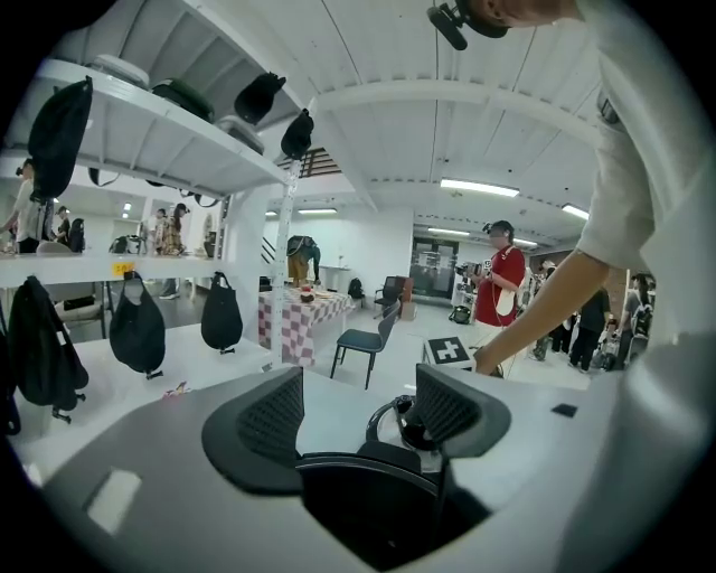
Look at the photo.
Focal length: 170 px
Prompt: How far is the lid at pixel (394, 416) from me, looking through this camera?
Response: Close to 0.33 m.

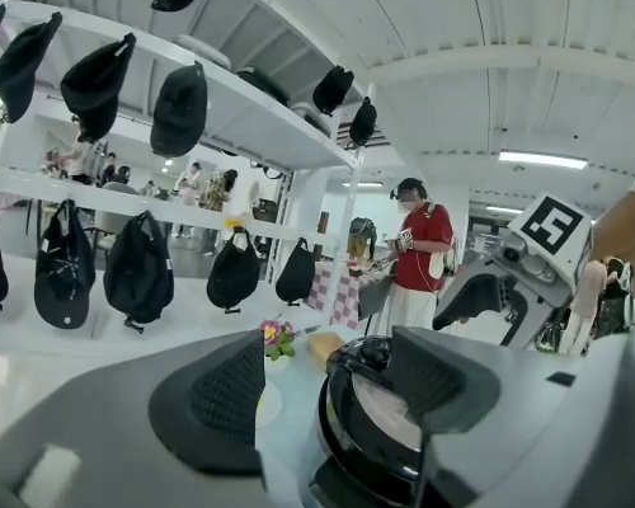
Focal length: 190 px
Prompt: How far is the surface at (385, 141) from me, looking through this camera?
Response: Close to 3.52 m.

